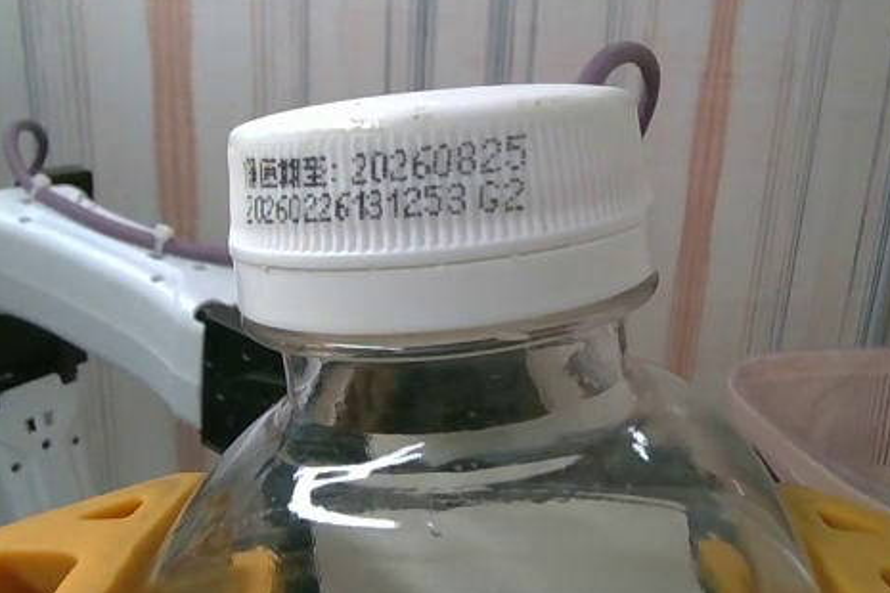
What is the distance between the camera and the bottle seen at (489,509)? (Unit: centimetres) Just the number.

7.2

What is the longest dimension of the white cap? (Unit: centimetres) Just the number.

4.7

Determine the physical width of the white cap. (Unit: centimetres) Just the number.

2.3

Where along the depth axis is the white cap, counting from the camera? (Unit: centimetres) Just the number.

7.3

